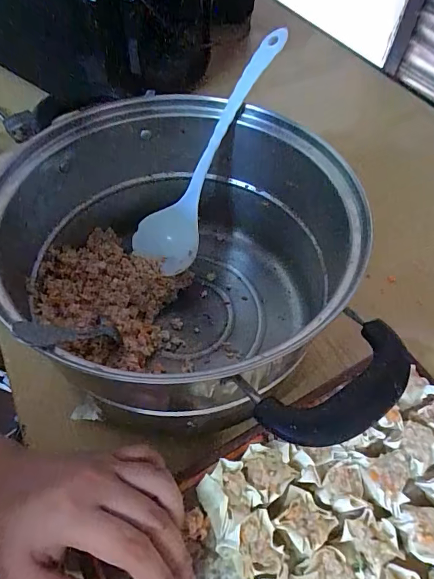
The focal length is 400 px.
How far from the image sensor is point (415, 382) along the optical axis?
12.69 inches

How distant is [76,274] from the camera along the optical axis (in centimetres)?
35.9

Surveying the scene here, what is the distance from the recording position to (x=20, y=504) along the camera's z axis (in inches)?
9.52

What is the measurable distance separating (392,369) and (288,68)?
0.555 metres

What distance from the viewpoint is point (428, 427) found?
30.3 centimetres

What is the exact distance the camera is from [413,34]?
3.796 ft

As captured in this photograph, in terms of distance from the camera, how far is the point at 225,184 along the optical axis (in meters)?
0.402

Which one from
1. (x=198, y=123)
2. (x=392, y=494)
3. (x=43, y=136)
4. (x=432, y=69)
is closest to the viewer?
(x=392, y=494)

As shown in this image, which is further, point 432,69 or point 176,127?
point 432,69

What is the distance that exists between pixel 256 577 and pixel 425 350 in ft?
0.800

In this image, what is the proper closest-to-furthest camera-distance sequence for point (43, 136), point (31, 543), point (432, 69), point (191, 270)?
point (31, 543), point (43, 136), point (191, 270), point (432, 69)

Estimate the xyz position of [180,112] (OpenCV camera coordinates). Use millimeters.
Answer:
(-32, -156, 351)

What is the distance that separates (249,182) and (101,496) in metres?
0.288

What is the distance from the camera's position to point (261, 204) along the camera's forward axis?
399 millimetres

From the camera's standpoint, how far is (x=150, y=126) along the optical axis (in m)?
0.358

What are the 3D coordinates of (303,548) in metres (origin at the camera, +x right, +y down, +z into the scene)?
(0.054, 0.161, 0.253)

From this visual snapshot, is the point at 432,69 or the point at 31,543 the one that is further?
the point at 432,69

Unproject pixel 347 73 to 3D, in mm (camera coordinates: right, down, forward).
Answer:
(221, -366, 680)

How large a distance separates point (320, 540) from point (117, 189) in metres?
0.330

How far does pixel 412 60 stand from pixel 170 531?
1.401 meters

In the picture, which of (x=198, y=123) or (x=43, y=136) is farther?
(x=198, y=123)

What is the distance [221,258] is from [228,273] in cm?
2.2

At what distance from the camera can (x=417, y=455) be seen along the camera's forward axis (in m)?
0.288
